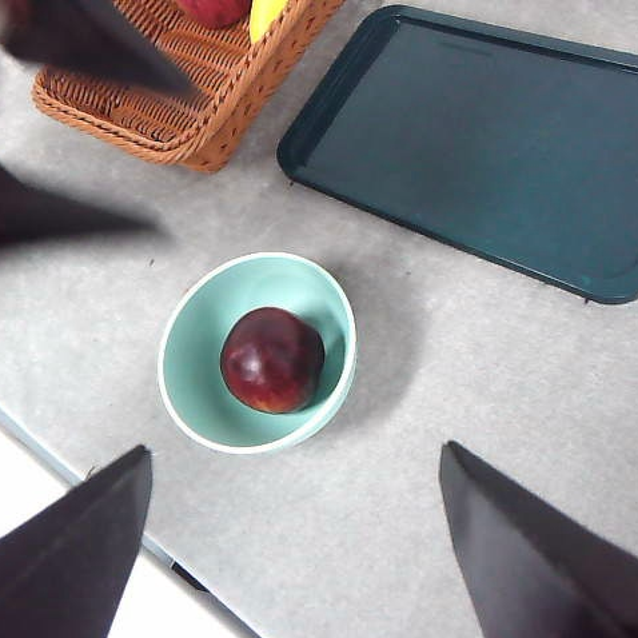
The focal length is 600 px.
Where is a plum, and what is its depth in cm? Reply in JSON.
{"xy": [272, 358], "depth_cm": 33.1}
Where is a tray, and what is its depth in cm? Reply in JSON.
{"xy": [510, 148], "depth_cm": 39.0}
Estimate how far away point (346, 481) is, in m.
0.348
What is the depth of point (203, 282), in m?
0.375
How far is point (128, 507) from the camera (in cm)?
10.8
